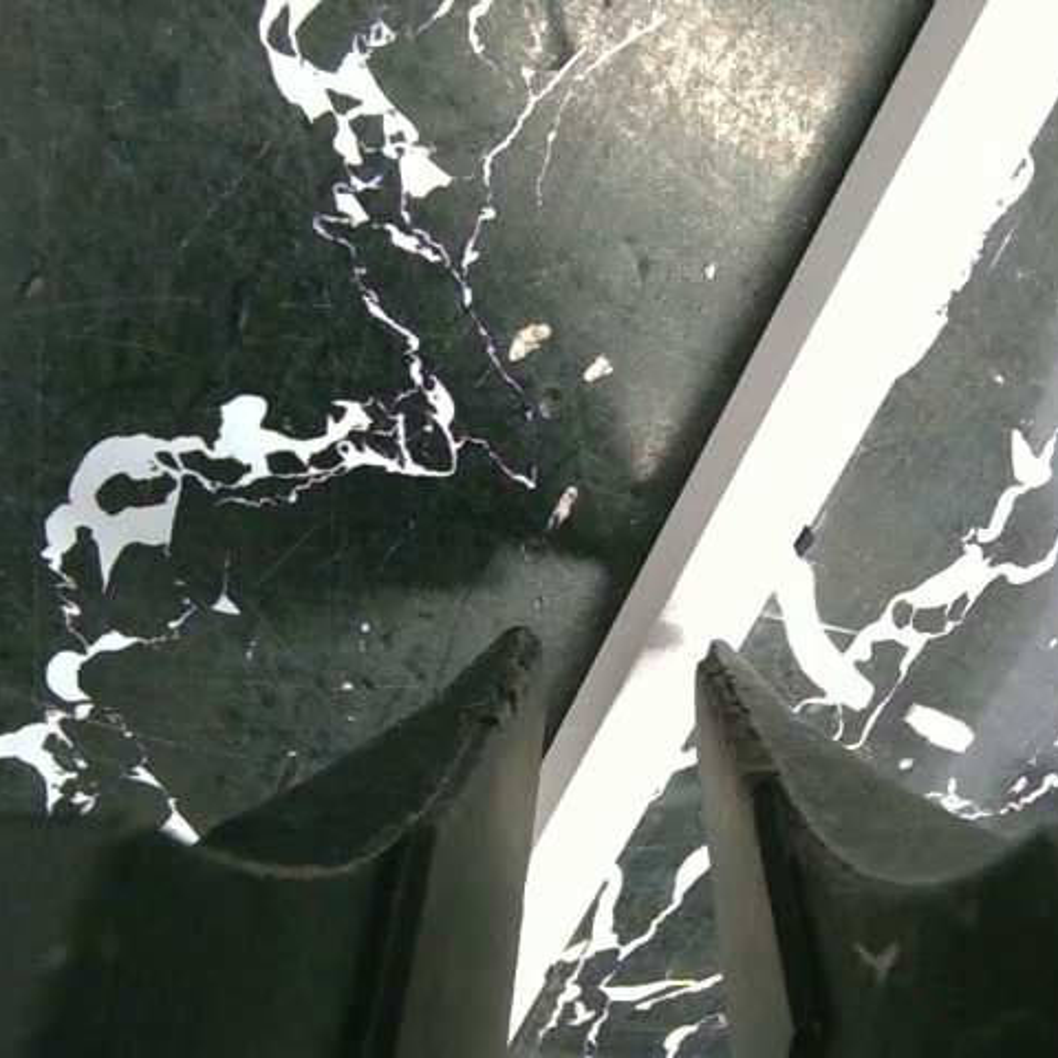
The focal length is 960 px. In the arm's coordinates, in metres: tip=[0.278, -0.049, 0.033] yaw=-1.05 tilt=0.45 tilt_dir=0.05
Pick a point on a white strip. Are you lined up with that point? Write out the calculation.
White strip: at (918, 208)
Spot straight below the gripper: (594, 590)
Error right in the image ≈ 0.047 m
Error up in the image ≈ 0.063 m
Image right, in the arm's axes = (cos(yaw), sin(yaw)) = (cos(-1.05), sin(-1.05)) = (0.498, -0.867)
Image up, in the arm's axes = (-sin(yaw), cos(yaw)) = (0.867, 0.498)
Move = error right * image right + error up * image up = 0.047 * (0.498, -0.867) + 0.063 * (0.867, 0.498) = (0.078, -0.009) m
Goal = tip + move = (0.278, -0.049) + (0.078, -0.009) = (0.356, -0.058) m
Length of the move = sqrt(0.078^2 + (-0.009)^2) = 0.079 m
Lined up (within 0.02 m)? 0.079 >= 0.02, so no
